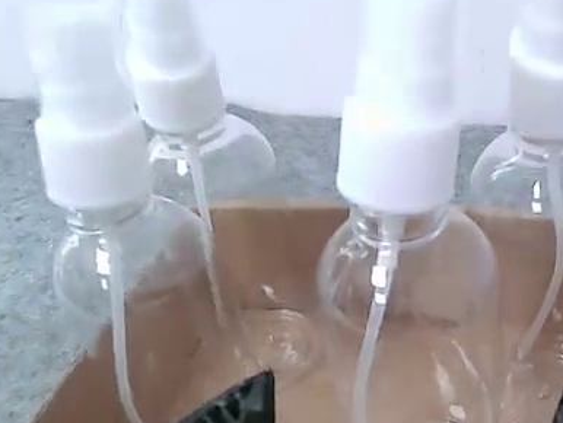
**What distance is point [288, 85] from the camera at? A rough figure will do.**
41 centimetres.

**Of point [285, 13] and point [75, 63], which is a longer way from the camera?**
Point [285, 13].

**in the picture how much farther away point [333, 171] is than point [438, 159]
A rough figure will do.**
23 centimetres.

